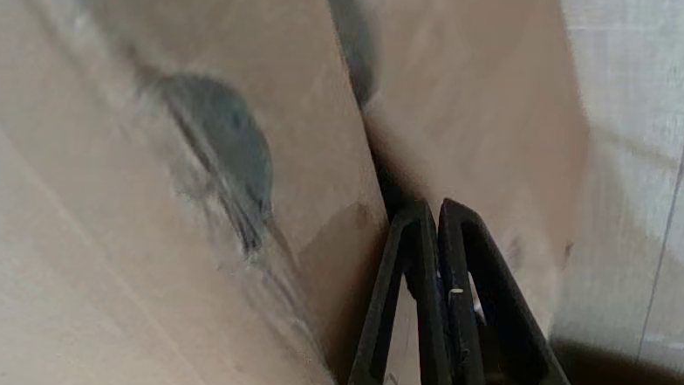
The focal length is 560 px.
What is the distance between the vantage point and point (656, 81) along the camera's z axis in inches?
8.83

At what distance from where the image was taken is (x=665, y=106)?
232mm

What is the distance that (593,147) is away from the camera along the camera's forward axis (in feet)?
0.872

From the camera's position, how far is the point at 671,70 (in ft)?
0.714

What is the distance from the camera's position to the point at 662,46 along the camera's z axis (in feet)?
0.693

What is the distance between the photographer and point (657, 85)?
0.740ft
